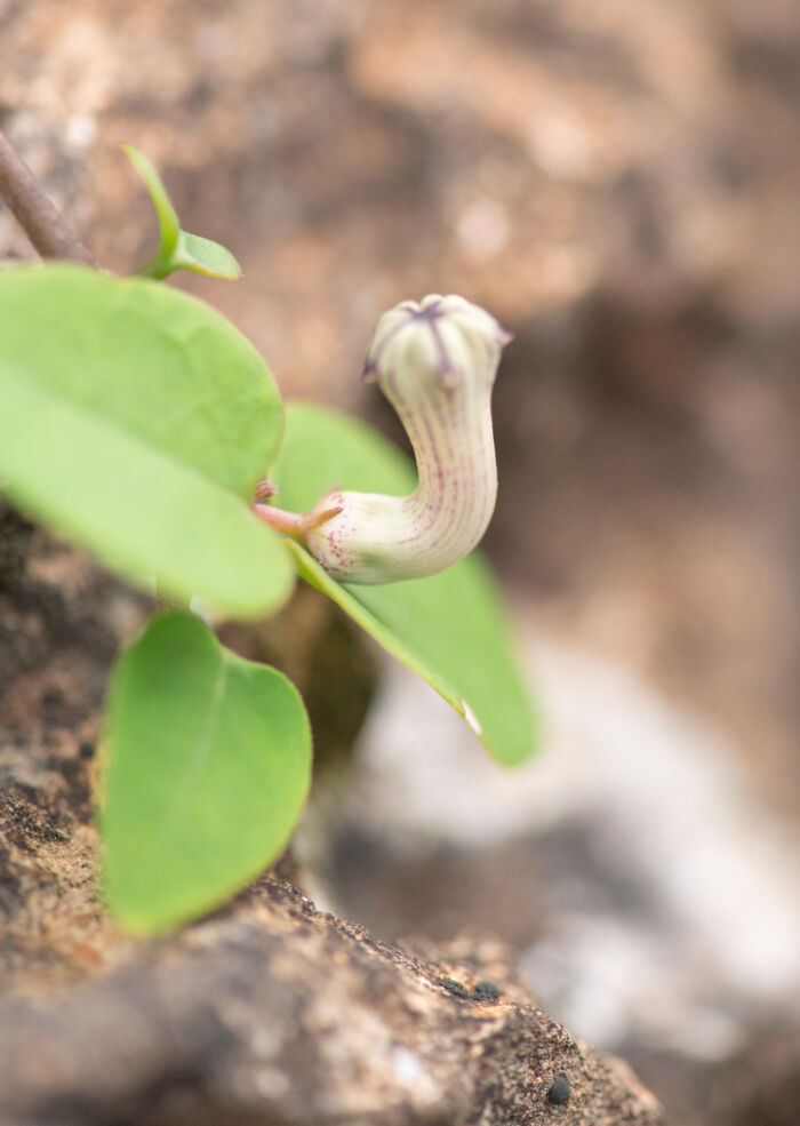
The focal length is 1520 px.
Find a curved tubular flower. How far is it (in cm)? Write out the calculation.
Position in the image: (444, 445)
Edge pixels: (368, 582), (471, 305)
Apparent size = √((471 - 368)² + (582 - 305)²) = 296 px
Actual size ≈ 1.6 cm
Depth = focal length · actual size / apparent size = 1520 · 1.6 / 296 = 8.2 cm
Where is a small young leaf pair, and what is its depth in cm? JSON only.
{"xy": [176, 238], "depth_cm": 8.4}
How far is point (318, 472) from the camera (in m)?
0.10
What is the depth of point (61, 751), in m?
0.10
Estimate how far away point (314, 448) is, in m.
0.10
